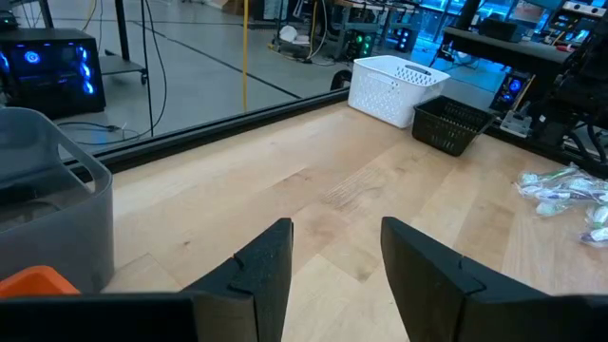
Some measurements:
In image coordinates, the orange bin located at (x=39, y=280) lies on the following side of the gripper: left.
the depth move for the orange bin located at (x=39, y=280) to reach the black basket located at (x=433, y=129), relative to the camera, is farther
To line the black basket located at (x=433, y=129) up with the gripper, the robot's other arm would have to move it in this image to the left.
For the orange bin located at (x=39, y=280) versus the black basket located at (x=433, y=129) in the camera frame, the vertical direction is down.
